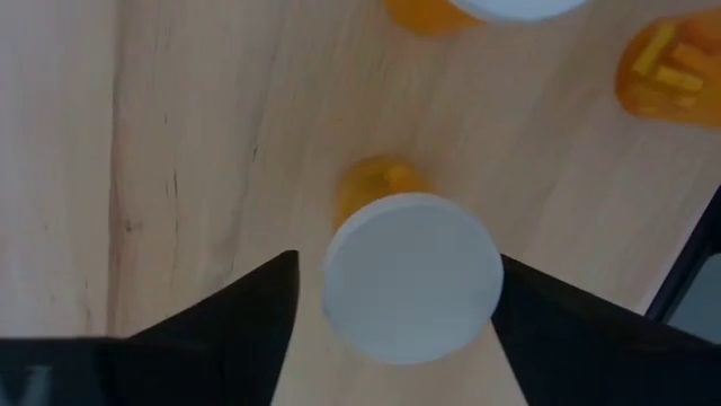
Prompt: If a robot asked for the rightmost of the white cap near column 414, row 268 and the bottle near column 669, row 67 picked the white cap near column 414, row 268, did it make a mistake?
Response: yes

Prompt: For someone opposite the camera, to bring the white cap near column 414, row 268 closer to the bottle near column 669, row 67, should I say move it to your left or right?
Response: left

